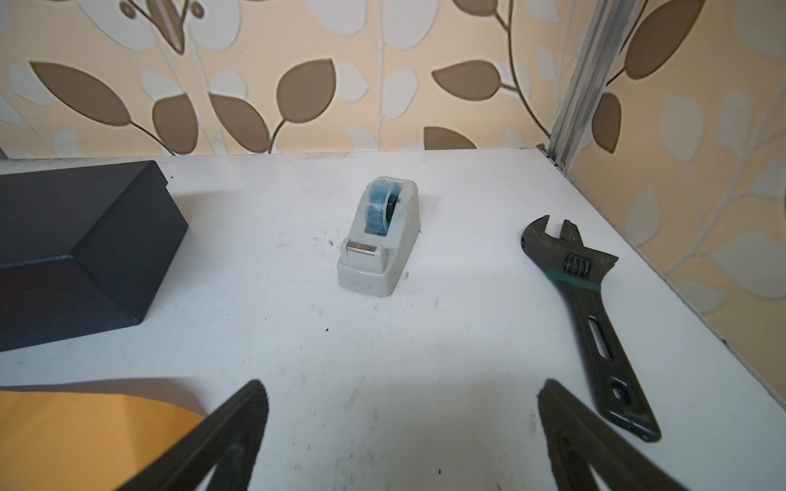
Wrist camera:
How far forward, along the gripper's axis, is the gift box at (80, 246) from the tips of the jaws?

about 98 millimeters

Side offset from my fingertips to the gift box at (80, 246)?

left by 214 millimeters

